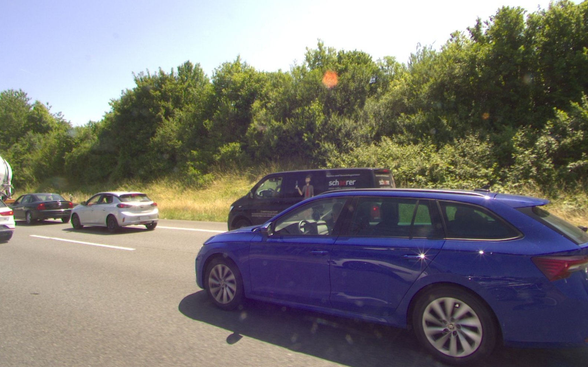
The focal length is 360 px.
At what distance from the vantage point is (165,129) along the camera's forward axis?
32.2 meters

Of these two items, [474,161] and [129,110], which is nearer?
[474,161]

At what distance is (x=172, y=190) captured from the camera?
27648mm

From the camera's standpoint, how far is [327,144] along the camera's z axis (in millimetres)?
22498

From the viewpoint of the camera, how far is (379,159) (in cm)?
1953

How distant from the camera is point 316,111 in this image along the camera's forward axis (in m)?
23.6

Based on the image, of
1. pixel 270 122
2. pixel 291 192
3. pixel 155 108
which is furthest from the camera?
pixel 155 108

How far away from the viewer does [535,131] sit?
19.1m

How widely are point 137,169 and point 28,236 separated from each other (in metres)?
20.6

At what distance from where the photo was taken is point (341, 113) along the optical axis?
25471 millimetres

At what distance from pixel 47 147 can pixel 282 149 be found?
3441 centimetres

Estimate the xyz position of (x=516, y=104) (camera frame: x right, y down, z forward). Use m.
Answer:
(12.35, -4.19, 20.01)

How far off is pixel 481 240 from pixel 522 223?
338 millimetres

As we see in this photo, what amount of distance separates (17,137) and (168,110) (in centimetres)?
3075

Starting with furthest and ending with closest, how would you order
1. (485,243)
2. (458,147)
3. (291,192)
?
(458,147), (291,192), (485,243)

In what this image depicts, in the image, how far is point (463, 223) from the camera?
10.4 ft

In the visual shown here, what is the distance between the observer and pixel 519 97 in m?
19.0

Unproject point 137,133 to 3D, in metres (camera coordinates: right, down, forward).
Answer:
(-14.38, -4.42, 33.44)

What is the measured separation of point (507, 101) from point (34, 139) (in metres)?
54.7

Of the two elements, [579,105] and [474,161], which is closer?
[474,161]

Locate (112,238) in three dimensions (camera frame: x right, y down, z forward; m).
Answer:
(-5.70, 1.66, 11.42)

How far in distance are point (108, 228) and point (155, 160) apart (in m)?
18.2

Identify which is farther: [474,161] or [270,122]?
[270,122]
